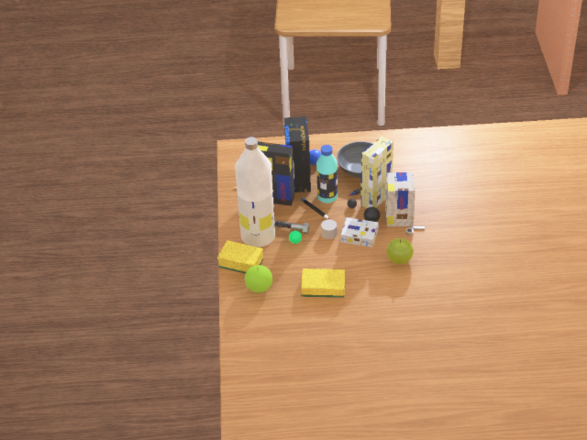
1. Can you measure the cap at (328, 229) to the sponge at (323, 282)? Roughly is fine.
About 0.2 m.
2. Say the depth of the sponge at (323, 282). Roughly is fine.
About 2.9 m.
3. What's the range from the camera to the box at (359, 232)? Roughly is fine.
About 3.0 m.
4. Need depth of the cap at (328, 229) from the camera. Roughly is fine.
About 3.0 m.
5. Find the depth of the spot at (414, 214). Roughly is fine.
About 3.1 m.
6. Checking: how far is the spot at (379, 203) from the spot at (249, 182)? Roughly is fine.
About 0.4 m.
